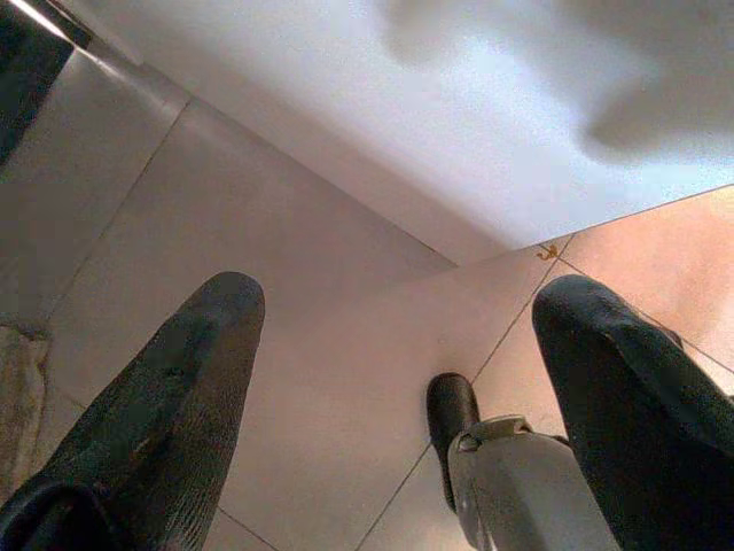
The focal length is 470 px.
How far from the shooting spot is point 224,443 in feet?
0.27

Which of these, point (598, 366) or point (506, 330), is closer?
point (598, 366)

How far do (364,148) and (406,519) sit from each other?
0.50 meters

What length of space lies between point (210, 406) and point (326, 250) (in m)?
0.57

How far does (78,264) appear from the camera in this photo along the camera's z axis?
672mm

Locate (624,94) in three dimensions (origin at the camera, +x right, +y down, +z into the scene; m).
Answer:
(0.072, -0.050, 0.129)

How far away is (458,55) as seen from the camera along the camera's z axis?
0.525 ft

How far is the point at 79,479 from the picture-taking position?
55mm

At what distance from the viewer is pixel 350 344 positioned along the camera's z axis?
2.059 feet

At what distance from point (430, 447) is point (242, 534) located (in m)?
0.28

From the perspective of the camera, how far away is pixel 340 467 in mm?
616

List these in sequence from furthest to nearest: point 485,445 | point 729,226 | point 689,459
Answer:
point 729,226
point 485,445
point 689,459

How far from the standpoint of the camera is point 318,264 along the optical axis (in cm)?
63.7

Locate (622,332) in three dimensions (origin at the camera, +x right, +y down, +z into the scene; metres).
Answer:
(0.041, 0.009, 0.074)

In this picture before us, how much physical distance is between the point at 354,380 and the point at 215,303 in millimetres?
554

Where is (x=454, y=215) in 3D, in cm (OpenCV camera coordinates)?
(7.1, -4.7, 37.4)

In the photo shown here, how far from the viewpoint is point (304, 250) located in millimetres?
640

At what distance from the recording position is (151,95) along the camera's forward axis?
673 millimetres

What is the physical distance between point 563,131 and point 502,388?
502 millimetres

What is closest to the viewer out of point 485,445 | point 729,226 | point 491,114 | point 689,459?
point 689,459

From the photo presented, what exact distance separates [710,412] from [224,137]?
2.235 feet

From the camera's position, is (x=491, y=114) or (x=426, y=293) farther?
(x=426, y=293)

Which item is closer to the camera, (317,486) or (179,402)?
(179,402)
